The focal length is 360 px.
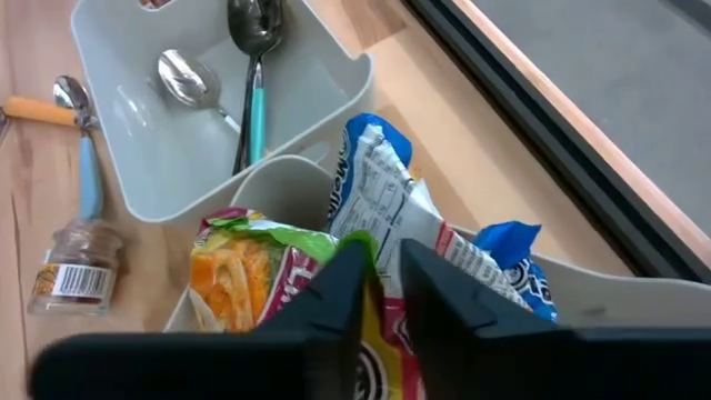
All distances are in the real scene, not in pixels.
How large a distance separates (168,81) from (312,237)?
23.1 cm

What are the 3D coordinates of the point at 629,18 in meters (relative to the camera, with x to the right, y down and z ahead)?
(0.902, -0.587, 1.174)

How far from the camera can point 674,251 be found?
0.173m

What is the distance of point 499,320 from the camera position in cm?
6.1

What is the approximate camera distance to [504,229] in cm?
13.0

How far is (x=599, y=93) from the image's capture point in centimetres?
109.9

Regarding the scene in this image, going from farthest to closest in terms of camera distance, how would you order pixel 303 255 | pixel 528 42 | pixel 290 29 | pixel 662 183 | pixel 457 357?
pixel 528 42 → pixel 662 183 → pixel 290 29 → pixel 303 255 → pixel 457 357

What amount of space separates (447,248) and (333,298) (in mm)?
55

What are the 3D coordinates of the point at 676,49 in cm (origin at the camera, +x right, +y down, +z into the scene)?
(99.1, -45.6, 110.4)

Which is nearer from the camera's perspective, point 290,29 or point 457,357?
point 457,357

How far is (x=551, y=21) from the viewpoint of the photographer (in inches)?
48.20

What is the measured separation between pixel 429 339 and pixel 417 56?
0.233 metres

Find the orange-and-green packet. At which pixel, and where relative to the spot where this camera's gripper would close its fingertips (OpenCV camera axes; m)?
(370, 322), offset (-0.006, 0.015, -0.012)

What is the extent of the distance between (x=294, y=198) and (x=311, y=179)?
0.014m

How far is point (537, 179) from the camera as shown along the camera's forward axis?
0.216m

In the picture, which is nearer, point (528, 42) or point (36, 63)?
point (36, 63)

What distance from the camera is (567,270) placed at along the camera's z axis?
145 millimetres

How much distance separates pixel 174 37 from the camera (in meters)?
0.286
